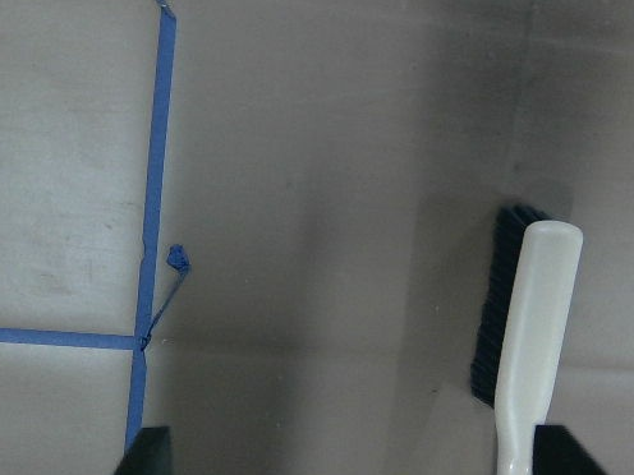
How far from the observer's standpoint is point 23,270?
0.382 m

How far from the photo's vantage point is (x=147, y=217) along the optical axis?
1.267ft

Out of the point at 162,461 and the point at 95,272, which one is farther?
the point at 95,272

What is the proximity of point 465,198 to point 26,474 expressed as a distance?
1.178 feet

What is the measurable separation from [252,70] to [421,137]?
12.1cm

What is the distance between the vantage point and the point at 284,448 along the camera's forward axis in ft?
1.416

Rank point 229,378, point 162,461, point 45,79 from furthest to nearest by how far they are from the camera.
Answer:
point 229,378 → point 45,79 → point 162,461

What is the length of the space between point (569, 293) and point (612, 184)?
3.83 inches

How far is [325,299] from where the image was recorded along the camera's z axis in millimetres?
414

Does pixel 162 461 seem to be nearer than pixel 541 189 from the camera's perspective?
Yes

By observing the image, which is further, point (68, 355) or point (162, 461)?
point (68, 355)

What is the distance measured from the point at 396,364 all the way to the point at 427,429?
58mm

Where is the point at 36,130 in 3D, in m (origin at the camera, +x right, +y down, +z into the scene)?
(-0.175, -0.067, 0.366)

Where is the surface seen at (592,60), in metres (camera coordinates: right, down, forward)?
(0.191, -0.123, 0.407)

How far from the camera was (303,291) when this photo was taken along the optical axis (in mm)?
411

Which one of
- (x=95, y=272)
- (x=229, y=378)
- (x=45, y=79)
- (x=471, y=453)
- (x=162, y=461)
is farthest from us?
(x=471, y=453)

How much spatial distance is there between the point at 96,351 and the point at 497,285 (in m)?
0.284

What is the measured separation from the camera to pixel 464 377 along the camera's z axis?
1.446ft

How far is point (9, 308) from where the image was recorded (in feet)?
1.263

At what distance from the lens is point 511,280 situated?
1.408 feet

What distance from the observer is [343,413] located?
1.419 ft

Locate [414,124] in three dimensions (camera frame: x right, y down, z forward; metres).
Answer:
(0.066, -0.077, 0.399)

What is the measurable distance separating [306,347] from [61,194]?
0.192 meters
